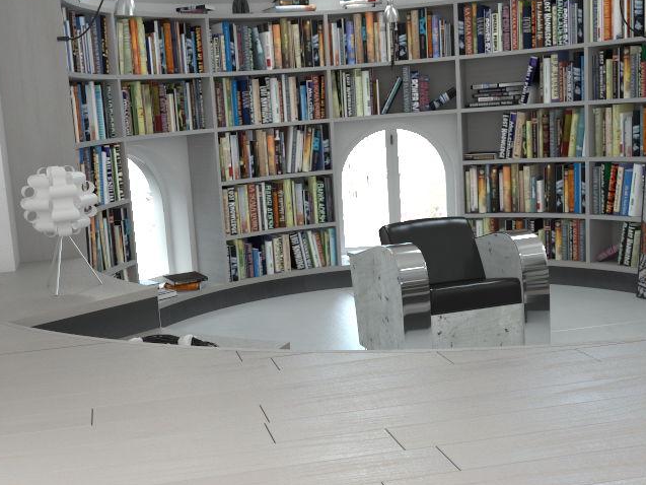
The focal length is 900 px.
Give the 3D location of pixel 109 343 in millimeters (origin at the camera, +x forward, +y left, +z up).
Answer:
(2819, 682, -322)

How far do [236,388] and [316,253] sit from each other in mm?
4563

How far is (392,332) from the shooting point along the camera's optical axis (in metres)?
4.62

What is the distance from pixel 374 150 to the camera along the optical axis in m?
32.4

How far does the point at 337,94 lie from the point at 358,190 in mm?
25678

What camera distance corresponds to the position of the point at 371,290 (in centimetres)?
485

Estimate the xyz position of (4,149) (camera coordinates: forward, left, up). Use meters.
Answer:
(4.41, 1.60, 0.47)

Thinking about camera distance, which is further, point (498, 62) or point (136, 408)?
point (498, 62)

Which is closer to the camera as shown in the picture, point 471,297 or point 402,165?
point 471,297

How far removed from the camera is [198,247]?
662cm

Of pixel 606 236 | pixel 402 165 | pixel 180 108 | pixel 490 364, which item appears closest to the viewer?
pixel 490 364

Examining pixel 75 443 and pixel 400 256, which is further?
pixel 400 256

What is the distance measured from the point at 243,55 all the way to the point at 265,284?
65.5 inches

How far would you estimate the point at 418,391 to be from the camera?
2197 mm

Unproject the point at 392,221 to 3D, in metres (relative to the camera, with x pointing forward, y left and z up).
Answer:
(7.31, -0.56, 0.17)

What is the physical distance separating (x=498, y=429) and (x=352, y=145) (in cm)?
543

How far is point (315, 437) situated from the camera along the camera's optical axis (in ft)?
6.31

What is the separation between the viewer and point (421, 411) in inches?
80.9

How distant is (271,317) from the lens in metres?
6.07

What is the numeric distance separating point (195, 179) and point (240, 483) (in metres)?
4.96

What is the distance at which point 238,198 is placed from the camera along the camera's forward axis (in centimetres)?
649

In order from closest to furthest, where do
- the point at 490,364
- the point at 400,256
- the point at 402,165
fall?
1. the point at 490,364
2. the point at 400,256
3. the point at 402,165

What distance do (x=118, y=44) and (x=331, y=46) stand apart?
1.75m
